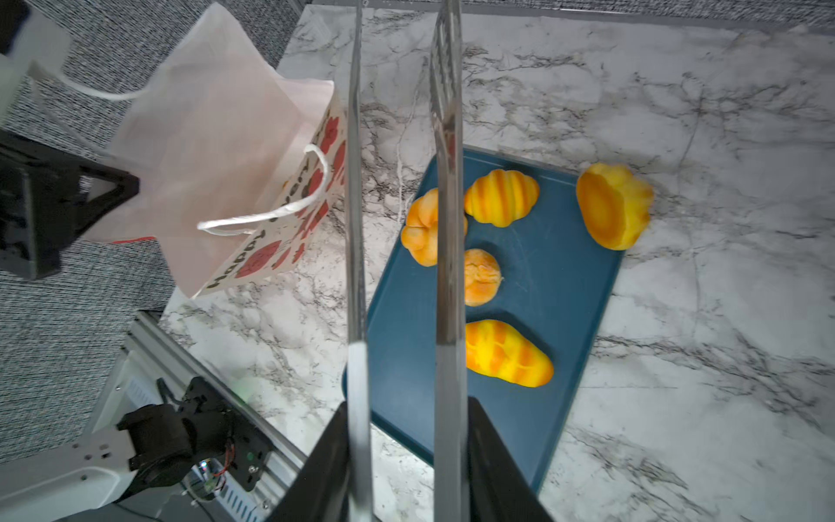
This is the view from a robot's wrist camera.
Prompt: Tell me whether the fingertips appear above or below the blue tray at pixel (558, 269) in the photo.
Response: below

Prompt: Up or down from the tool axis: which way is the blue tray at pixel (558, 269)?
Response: down

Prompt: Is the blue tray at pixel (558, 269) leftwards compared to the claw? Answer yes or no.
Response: no

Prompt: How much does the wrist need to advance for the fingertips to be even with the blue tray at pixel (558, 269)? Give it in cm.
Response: roughly 25.5 centimeters

